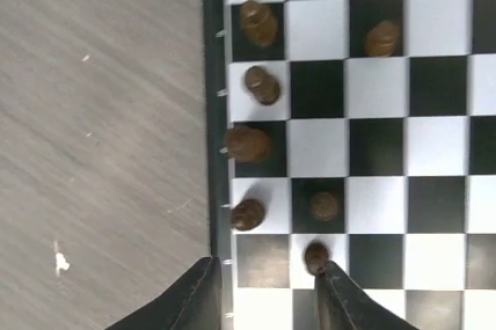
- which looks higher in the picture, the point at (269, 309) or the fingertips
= the fingertips
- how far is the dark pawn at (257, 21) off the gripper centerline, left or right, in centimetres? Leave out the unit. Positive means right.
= -0.4
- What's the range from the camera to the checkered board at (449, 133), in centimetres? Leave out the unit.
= 26.6
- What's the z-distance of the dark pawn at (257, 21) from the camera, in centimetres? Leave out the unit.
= 24.1
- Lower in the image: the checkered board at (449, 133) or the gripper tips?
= the gripper tips
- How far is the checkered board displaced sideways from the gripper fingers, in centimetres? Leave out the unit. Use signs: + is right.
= 9.6
